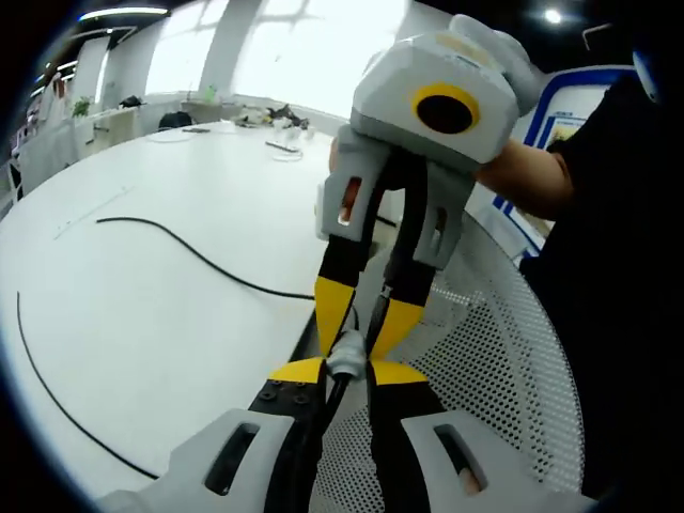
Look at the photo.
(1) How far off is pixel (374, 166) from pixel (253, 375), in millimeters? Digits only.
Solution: 244
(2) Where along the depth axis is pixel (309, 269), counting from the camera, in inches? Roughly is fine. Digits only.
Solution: 15
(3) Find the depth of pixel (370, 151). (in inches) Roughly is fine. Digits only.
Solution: 4
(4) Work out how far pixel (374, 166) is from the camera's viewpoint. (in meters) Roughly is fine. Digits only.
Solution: 0.11
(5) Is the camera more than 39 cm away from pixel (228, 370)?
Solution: no
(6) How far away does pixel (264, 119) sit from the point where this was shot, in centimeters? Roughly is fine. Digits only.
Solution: 129
